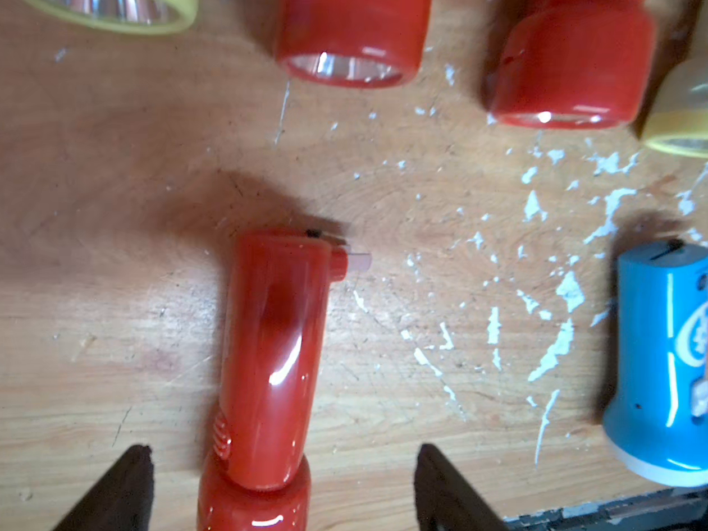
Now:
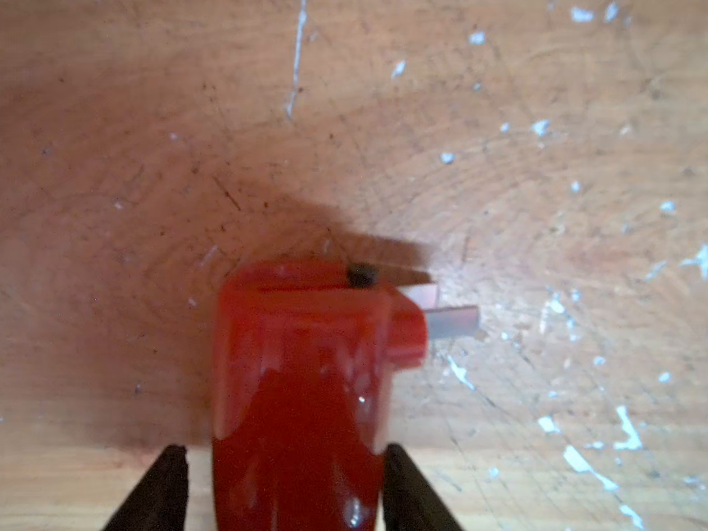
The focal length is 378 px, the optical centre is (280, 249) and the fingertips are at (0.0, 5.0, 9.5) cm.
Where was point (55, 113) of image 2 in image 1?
[136, 128]
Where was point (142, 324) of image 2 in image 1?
[172, 266]
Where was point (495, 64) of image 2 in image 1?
[380, 130]
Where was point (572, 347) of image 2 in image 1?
[417, 286]
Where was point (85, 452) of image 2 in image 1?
[117, 360]
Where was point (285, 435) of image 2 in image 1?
[276, 314]
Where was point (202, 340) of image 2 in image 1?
[211, 277]
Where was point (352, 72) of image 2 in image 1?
[310, 125]
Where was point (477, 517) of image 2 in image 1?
[367, 398]
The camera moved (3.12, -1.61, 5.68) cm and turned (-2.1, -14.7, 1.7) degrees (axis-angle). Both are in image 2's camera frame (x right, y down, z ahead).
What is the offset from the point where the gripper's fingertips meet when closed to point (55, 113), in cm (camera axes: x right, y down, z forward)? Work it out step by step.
Match in image 1: (136, 128)
Lens distortion: small
Without the rotation = (136, 128) rotated by (2.1, 14.7, -1.7) degrees = (235, 123)
Shift in x = 235 - 55 = 180 px
Pixels from centre = 235 - 280 = -45 px
Depth = (focal length · move right - pixels from centre · move ahead) / shift = (378 · 3.12 - (-45) · 5.68) / 180 = (1179.36 - (-255.6)) / 180 = 1434.96 / 180 = 8.0 cm
Right of the camera ≈ -4.8 cm
Down from the camera ≈ -2.7 cm
Offset = (right, down, depth) - fingertips = (-4.8, -2.7, 8.0) - (0.0, 5.0, 9.5) = (-4.8, -7.7, -1.5) cm
Between the fingers? no
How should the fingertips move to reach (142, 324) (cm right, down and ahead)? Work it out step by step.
Match in image 1: (172, 266)
Lens distortion: small
Without the rotation = (172, 266) rotated by (2.1, 14.7, -1.7) degrees = (272, 253)
Shift in x = 272 - 142 = 130 px
Pixels from centre = 272 - 280 = -8 px
Depth = (focal length · move right - pixels from centre · move ahead) / shift = (378 · 3.12 - (-8) · 5.68) / 130 = (1179.36 - (-45.44)) / 130 = 1224.8 / 130 = 9.4 cm
Right of the camera = (x - centre x) · depth / focal length = (142 - 280) · 9.4 / 378 = -3.4 cm
Down from the camera = (y - centre y) · depth / focal length = (324 - 249) · 9.4 / 378 = 1.9 cm
Offset = (right, down, depth) - fingertips = (-3.4, 1.9, 9.4) - (0.0, 5.0, 9.5) = (-3.4, -3.1, -0.1) cm
Between the fingers? no
